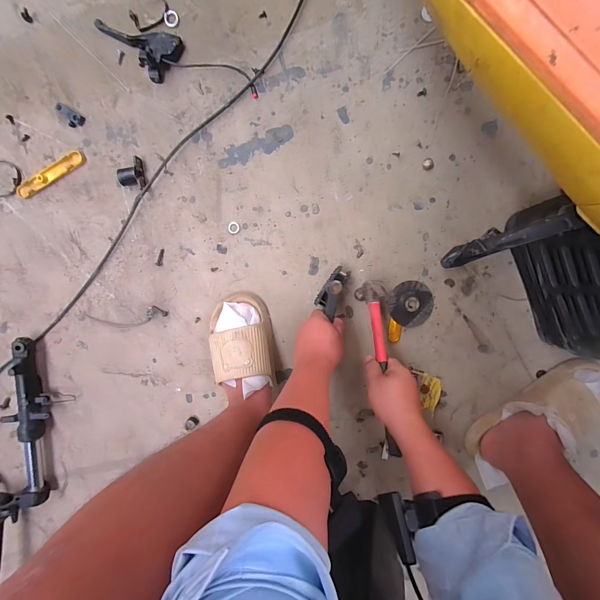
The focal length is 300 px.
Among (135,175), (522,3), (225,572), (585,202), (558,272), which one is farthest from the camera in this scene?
(135,175)

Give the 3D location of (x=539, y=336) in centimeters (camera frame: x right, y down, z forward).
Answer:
(48.2, 7.4, 60.5)

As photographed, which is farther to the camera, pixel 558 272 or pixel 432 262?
pixel 432 262

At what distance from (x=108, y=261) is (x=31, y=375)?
28.5cm

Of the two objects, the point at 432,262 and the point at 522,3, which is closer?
the point at 522,3

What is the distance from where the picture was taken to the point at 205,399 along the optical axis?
62.6 cm

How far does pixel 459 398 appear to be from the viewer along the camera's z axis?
616 mm

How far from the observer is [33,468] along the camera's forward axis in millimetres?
623

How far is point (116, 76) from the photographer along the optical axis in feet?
1.774

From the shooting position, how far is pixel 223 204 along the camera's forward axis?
0.567 metres

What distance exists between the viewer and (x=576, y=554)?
0.355 metres

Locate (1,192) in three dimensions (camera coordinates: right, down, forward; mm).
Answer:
(-596, -216, 583)

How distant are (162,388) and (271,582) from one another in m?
0.532

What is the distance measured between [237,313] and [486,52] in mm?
477

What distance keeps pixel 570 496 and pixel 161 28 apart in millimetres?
985

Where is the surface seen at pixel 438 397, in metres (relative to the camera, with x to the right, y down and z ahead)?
(0.282, 0.198, 0.610)

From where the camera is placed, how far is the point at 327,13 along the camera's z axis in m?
0.516

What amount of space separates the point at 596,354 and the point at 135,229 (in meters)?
0.831

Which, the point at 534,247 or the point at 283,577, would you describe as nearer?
the point at 283,577

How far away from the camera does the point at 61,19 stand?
0.537 meters

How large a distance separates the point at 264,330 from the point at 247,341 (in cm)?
4.3

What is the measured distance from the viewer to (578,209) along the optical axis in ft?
1.188

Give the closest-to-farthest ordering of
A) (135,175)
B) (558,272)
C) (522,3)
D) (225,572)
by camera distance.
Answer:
(225,572)
(522,3)
(558,272)
(135,175)
